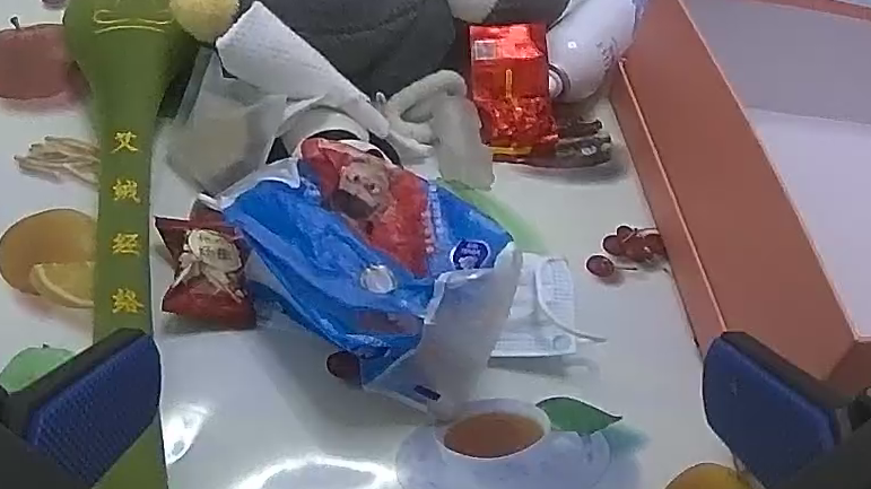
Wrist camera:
Prompt: Always grabbing the rightmost remaining item in view, which of the red foil packet seen at <507, 57> or the dark red snack packet seen at <207, 251> gets picked second?
Response: the dark red snack packet

Prompt: From the camera's view, which of the two is not the rightmost: the dark red snack packet seen at <207, 251> or the red foil packet seen at <507, 57>?
Response: the dark red snack packet

Prompt: A horizontal line sweeps up the photo from the bottom edge. Which of the red foil packet seen at <507, 57> or the dark red snack packet seen at <207, 251> does it touch first?
Response: the dark red snack packet

